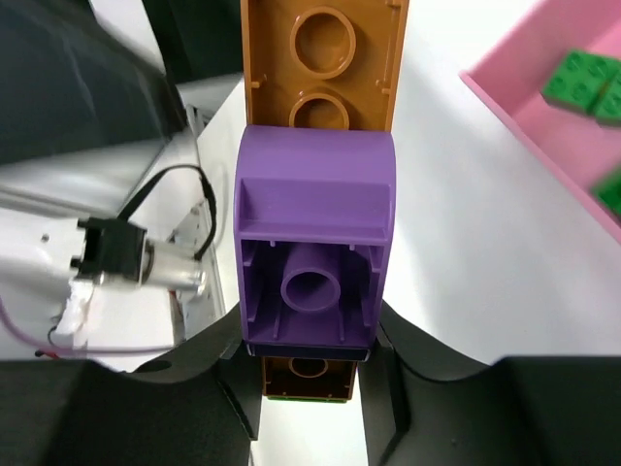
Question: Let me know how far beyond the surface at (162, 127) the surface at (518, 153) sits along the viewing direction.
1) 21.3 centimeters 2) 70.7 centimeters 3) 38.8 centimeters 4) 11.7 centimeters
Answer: 1)

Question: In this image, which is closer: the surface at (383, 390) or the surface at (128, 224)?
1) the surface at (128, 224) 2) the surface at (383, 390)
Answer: 2)

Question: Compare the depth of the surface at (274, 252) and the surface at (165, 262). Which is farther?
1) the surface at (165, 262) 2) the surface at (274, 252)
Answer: 1)

